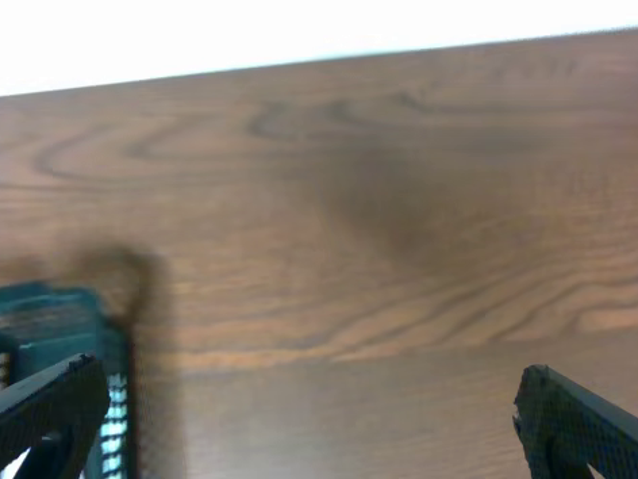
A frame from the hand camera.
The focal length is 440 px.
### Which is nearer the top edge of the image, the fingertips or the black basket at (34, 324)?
The black basket at (34, 324).

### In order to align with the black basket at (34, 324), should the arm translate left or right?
Left.

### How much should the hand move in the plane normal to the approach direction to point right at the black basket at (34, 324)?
Left by 23.2 centimetres, then down by 15.0 centimetres.

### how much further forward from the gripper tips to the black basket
22.8 centimetres.

